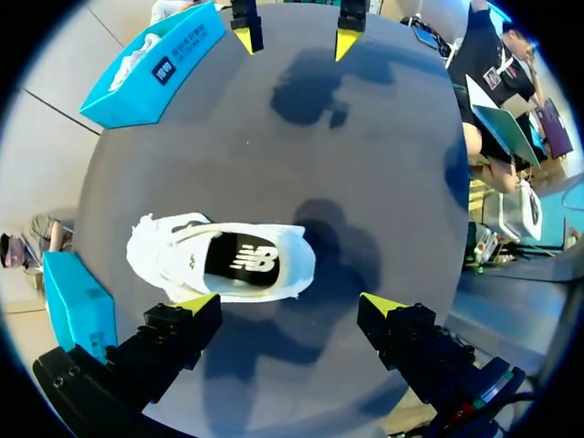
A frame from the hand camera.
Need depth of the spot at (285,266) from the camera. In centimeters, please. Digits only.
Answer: 14.1
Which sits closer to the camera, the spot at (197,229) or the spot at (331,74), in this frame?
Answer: spot at (197,229)
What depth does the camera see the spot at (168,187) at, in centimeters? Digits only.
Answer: 28.3
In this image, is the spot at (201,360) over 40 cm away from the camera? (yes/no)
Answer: no
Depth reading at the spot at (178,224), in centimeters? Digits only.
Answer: 22.6
